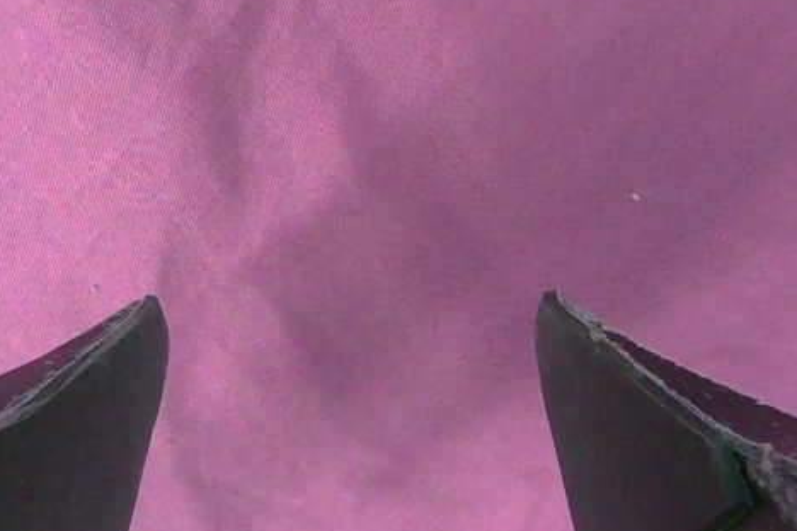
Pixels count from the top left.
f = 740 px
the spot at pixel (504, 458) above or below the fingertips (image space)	below
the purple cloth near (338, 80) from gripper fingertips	54 millimeters
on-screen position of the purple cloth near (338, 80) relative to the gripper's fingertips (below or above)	above
